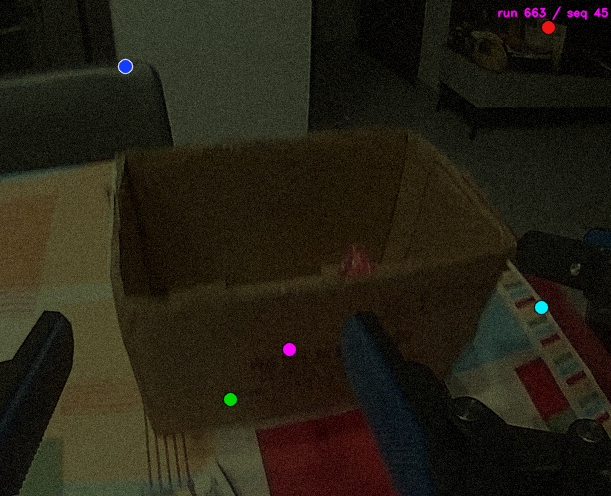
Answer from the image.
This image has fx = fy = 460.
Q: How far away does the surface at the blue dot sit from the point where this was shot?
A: 59.9 cm
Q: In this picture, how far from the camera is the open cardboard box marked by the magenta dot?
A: 25.8 cm
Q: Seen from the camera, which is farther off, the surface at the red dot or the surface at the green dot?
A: the surface at the red dot
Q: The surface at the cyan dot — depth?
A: 43.1 cm
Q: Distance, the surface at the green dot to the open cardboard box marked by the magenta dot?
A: 6.3 cm
